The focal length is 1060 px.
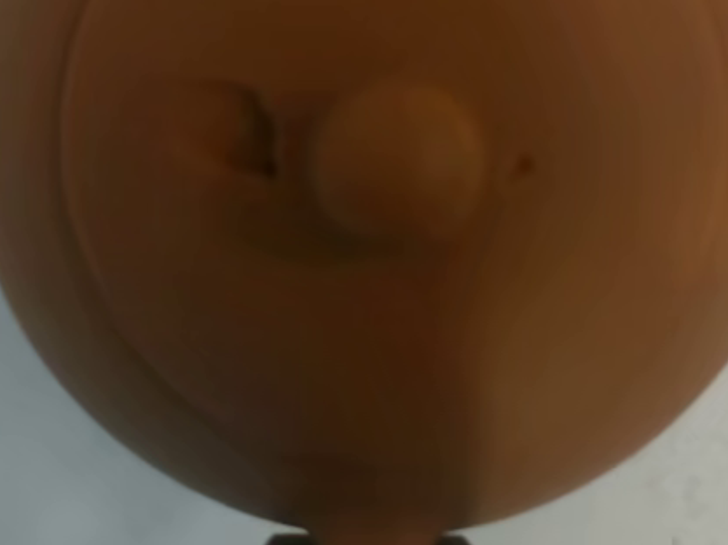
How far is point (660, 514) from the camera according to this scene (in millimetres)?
194

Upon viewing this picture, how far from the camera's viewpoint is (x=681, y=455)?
0.191 metres

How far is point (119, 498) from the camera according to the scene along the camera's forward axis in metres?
0.197

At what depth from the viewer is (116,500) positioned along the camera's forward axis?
197 mm

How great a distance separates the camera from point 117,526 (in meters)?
0.199

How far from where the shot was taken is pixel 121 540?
0.656 ft

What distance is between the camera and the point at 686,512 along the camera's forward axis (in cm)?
19.4
